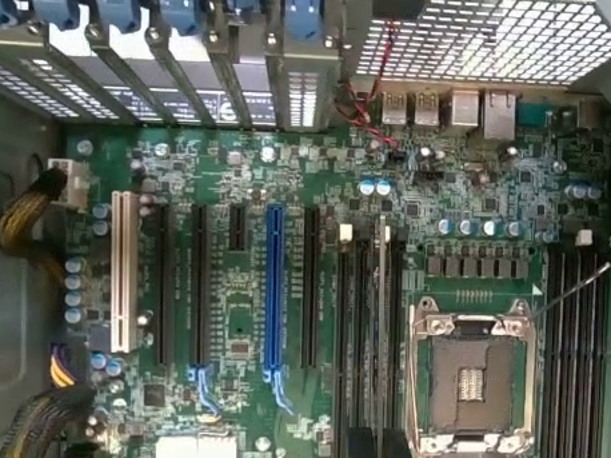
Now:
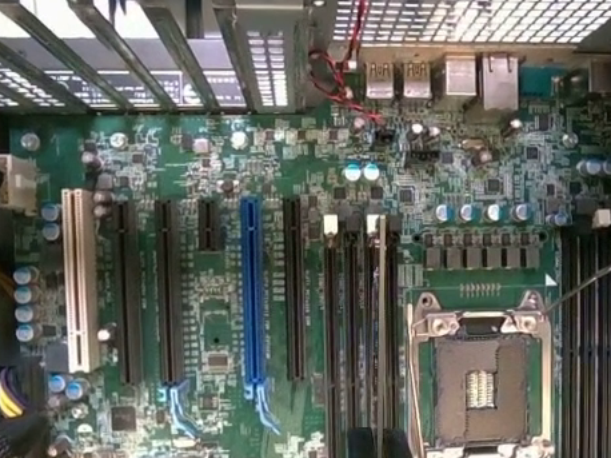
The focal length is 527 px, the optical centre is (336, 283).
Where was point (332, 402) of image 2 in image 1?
[339, 389]
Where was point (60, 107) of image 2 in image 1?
[114, 119]
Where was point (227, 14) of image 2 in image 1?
[275, 59]
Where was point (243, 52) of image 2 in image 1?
[283, 87]
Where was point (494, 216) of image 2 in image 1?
[489, 231]
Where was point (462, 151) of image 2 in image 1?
[463, 172]
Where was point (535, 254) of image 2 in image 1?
[524, 266]
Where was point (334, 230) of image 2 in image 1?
[348, 237]
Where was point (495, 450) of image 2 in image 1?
[481, 439]
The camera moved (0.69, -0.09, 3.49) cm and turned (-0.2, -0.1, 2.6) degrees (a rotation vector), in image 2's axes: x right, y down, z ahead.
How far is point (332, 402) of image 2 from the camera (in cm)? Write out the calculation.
Same point in image 1: (339, 389)
Lens distortion: small
Without the rotation = (339, 389) rotated by (0.2, 0.1, -2.6) degrees = (345, 387)
Parallax in y = 387 - 402 = -15 px
Pixels from centre = 387 - 283 = 104 px
Depth = (focal length * move down - pixels from centre * move ahead) / parallax = (527 * (-0.09) - 104 * 3.49) / (-15) = (-47.43 - 362.96) / (-15) = -410.39 / (-15) = 27.4 cm
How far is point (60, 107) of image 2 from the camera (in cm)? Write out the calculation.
Same point in image 1: (114, 119)
Lens distortion: small
Without the rotation = (114, 119) rotated by (0.2, 0.1, -2.6) degrees = (108, 127)
Parallax in x = 108 - 60 = 48 px
Pixels from centre = 108 - 336 = -228 px
Depth = (focal length * move right - pixels from centre * move ahead) / parallax = (527 * 0.69 - (-228) * 3.49) / 48 = (363.63 - (-795.72)) / 48 = 1159.35 / 48 = 24.2 cm
